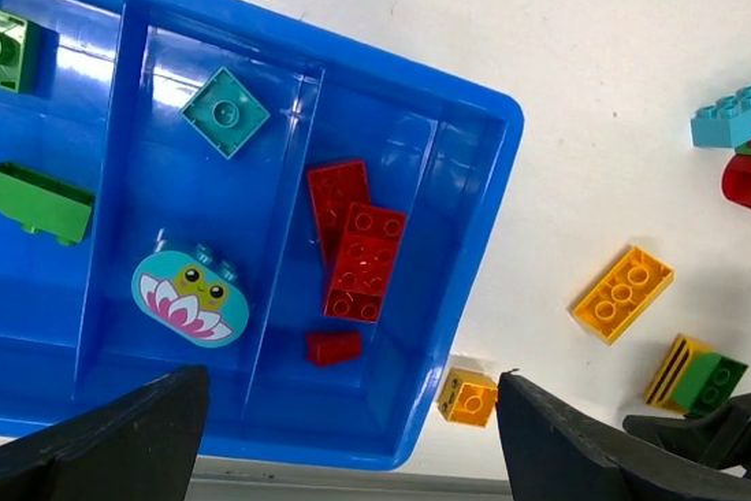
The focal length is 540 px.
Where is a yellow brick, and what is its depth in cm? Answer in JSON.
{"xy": [636, 281], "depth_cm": 37.3}
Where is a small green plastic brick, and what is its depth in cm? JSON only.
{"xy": [713, 377], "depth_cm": 40.4}
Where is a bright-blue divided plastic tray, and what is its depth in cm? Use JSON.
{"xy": [40, 336], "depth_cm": 29.8}
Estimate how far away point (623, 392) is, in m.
0.430
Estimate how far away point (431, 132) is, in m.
0.313
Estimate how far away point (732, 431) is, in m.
0.314
